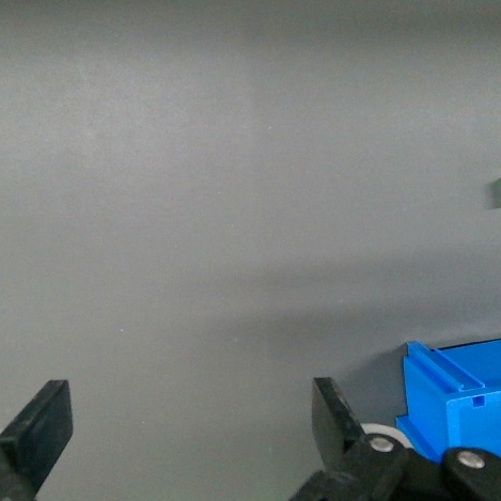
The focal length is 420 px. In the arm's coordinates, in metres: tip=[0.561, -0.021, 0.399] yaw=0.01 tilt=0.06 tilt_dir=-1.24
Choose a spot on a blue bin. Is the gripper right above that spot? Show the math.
Blue bin: pixel (485, 394)
Spot straight below the gripper: (206, 254)
Gap right in the image ≈ 0.306 m
Gap up in the image ≈ -0.141 m
Image right, in the arm's axes = (cos(yaw), sin(yaw)) = (cos(0.01), sin(0.01)) = (1.000, 0.010)
Image up, in the arm's axes = (-sin(yaw), cos(yaw)) = (-0.010, 1.000)
Move = gap right * image right + gap up * image up = 0.306 * (1.000, 0.010) + (-0.141) * (-0.010, 1.000) = (0.307, -0.138) m
Target = tip + move = (0.561, -0.021) + (0.307, -0.138) = (0.868, -0.159) m
Length of the move = sqrt(0.307^2 + (-0.138)^2) = 0.337 m
Lined up (within 0.02 m)? 0.337 >= 0.02, so no
